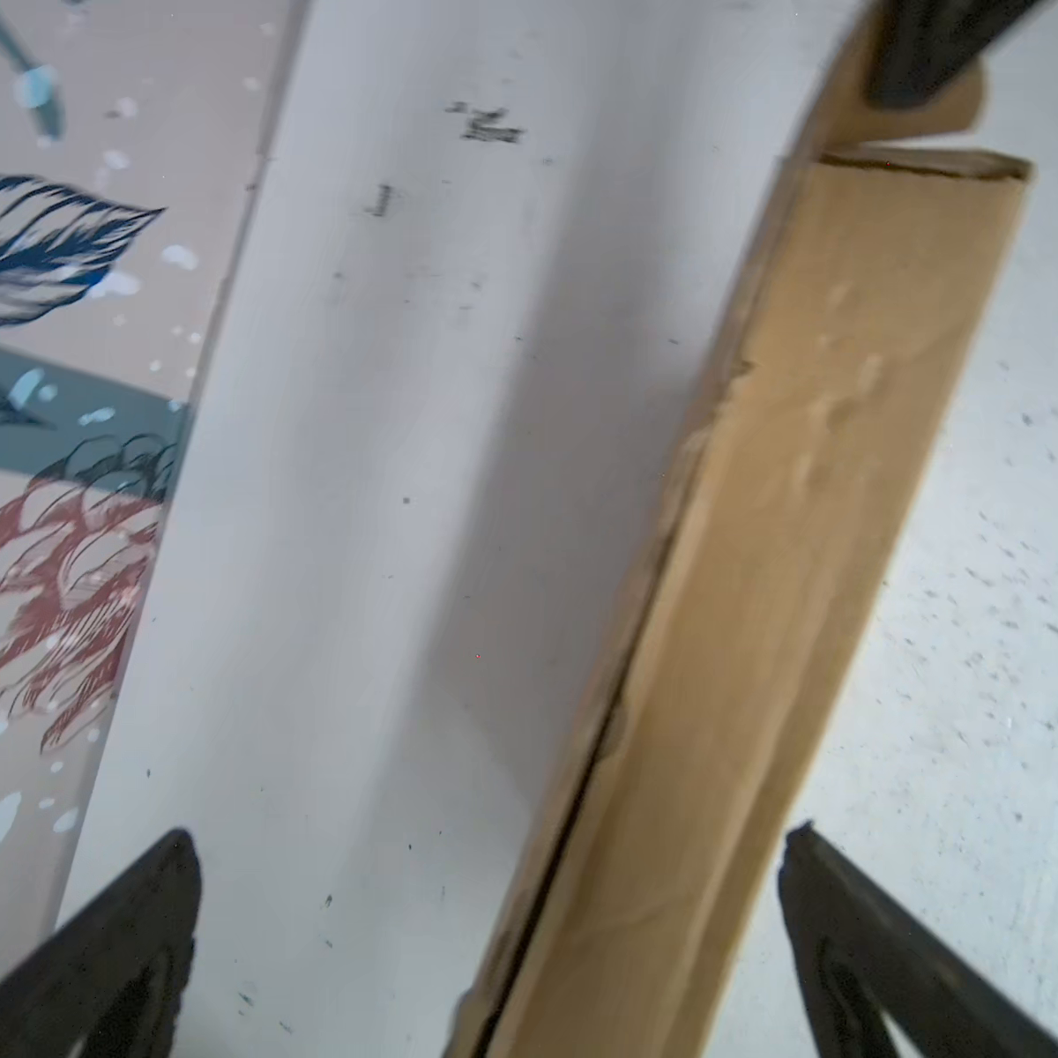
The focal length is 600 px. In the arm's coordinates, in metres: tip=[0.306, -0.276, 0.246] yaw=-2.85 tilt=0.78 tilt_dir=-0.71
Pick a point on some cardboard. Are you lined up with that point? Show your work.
Cardboard: at (884, 233)
Going straight down, the gripper lands at: (593, 774)
Error right in the image ≈ 0.073 m
Error up in the image ≈ 0.123 m
Image right, in the arm's axes = (cos(yaw), sin(yaw)) = (cos(-2.85), sin(-2.85)) = (-0.958, -0.287)
Image up, in the arm's axes = (-sin(yaw), cos(yaw)) = (0.287, -0.958)
Move = error right * image right + error up * image up = 0.073 * (-0.958, -0.287) + 0.123 * (0.287, -0.958) = (-0.035, -0.139) m
Target = tip + move = (0.306, -0.276) + (-0.035, -0.139) = (0.271, -0.415) m
Distance to move = sqrt((-0.035)^2 + (-0.139)^2) = 0.143 m
Lined up (within 0.02 m)? 0.143 >= 0.02, so no
